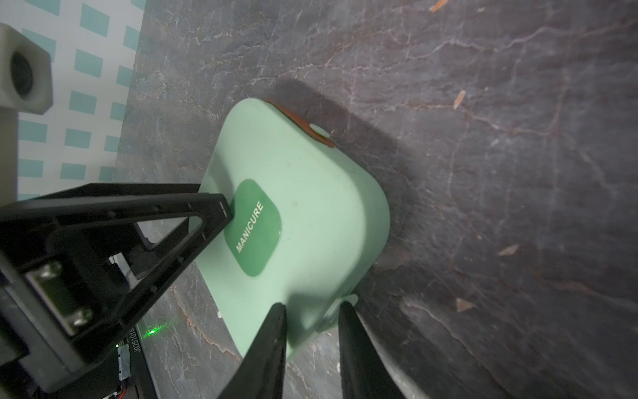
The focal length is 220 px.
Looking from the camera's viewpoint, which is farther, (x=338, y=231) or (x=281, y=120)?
(x=281, y=120)

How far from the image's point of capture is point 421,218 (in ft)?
0.31

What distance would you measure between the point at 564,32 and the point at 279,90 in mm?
127

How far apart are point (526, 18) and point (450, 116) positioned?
0.04 metres

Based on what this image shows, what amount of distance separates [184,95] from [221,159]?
14.0 cm

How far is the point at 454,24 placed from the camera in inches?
3.51

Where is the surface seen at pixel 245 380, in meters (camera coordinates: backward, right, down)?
(-0.061, -0.018, 0.047)

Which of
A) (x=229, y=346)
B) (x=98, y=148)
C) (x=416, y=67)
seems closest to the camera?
(x=416, y=67)

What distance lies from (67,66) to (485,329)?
0.57 m

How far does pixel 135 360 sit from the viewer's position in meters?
0.27

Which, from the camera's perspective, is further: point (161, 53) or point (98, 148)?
point (98, 148)

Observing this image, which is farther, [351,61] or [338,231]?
[351,61]

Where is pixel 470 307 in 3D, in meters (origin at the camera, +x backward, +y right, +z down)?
(-0.083, 0.058, 0.039)

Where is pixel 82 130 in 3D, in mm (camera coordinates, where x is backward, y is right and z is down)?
(-393, -407, -104)

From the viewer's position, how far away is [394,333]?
9.8cm

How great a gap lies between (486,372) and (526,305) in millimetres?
27

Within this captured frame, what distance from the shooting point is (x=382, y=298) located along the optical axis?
10.2 centimetres

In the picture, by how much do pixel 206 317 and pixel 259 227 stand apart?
0.420 feet

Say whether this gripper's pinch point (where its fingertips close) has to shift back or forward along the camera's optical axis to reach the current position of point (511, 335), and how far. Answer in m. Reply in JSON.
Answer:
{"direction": "back", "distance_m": 0.019}

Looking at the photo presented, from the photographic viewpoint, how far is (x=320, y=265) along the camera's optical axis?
8.9 cm

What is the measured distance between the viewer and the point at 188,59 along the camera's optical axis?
22.3 cm

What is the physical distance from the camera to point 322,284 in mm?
89

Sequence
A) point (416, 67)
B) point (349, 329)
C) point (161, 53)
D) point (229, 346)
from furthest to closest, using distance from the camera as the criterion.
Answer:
point (161, 53) > point (229, 346) > point (416, 67) > point (349, 329)

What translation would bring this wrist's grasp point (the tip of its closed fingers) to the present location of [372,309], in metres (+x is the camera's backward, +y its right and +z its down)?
(-0.009, 0.027, -0.001)

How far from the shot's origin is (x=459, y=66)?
88 millimetres

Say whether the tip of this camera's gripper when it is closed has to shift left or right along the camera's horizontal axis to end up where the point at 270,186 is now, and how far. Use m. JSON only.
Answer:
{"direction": "left", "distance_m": 0.021}

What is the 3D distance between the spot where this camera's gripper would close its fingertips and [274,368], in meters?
0.03
